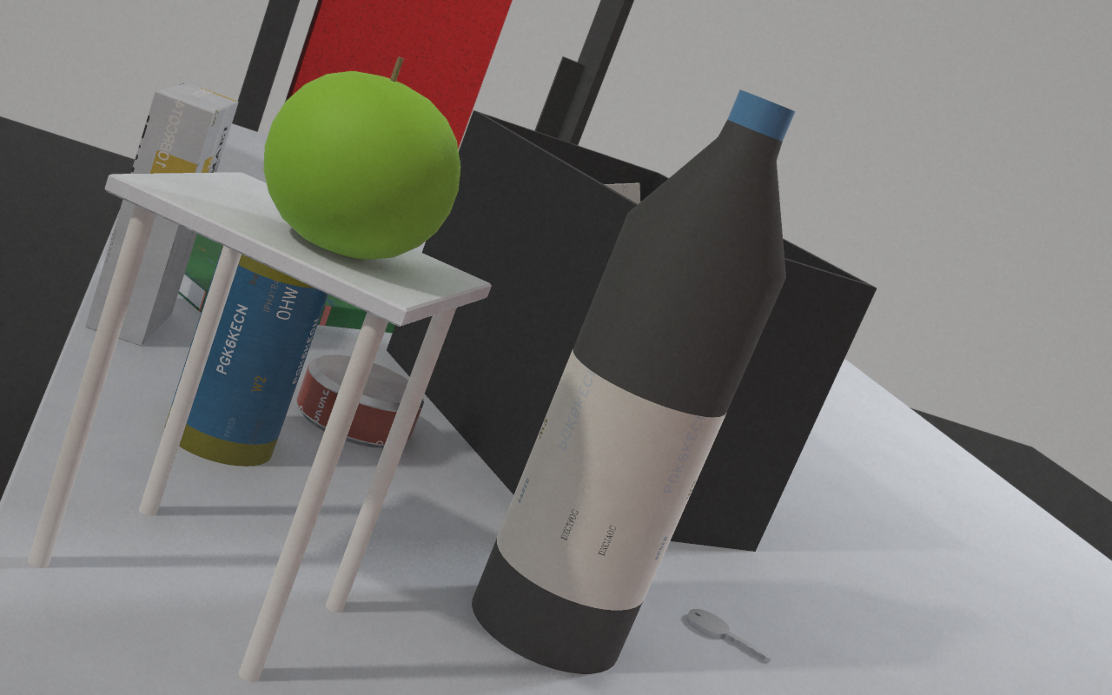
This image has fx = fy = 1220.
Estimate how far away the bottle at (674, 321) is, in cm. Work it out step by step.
Actual span ≈ 31.2 cm
Edges: (535, 662), (766, 100)
Apparent span = √((766 − 535)² + (662 − 100)²) = 608 px
Distance from the camera = focal length × actual span ÷ apparent span = 1220 × 31.2 ÷ 608 = 62.6 cm
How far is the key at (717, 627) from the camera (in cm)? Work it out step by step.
Actual span ≈ 5.3 cm
Edges: (688, 613), (765, 652)
Apparent span = √((765 − 688)² + (652 − 613)²) = 86 px
Distance from the camera = focal length × actual span ÷ apparent span = 1220 × 5.3 ÷ 86 = 75.2 cm
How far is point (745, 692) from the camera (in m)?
0.704
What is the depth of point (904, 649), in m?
0.860
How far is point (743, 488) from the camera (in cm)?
90.1
